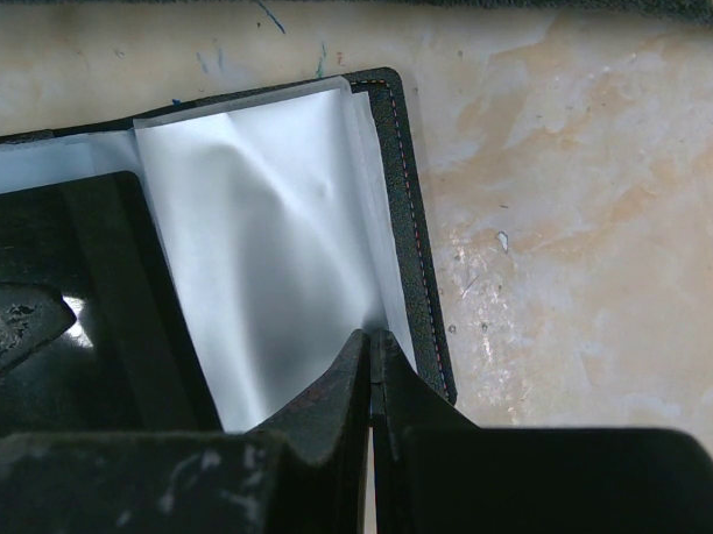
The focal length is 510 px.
Question: The point at (x=357, y=282): less than 3 in from camera? Reply YES or NO.
Answer: NO

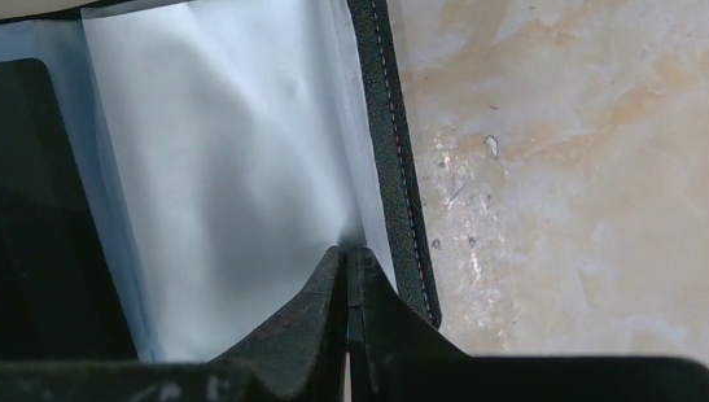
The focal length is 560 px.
Question: The point at (x=42, y=170): less than 3 in from camera? Reply YES or NO.
Answer: NO

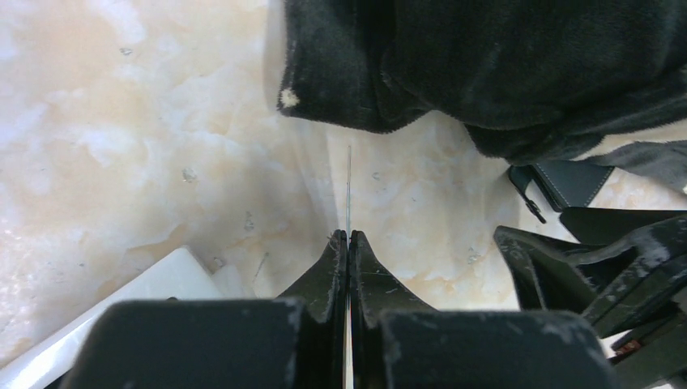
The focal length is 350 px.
Question: The point at (x=157, y=134): less than 10 in from camera? Reply YES or NO.
Answer: YES

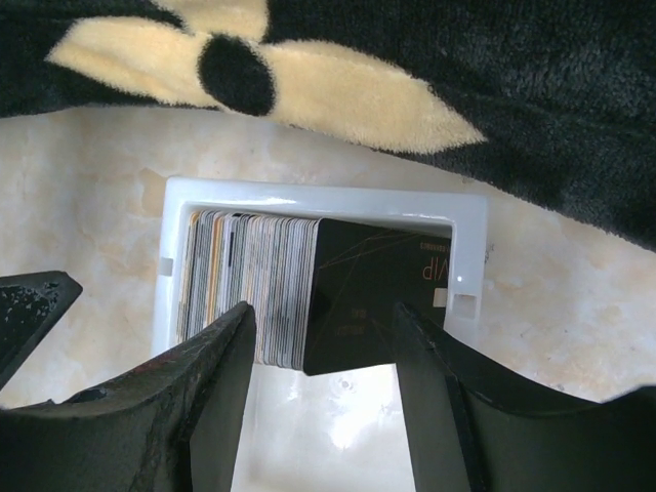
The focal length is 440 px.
Question: The point at (x=354, y=352): less than 12 in from camera? Reply YES or NO.
Answer: YES

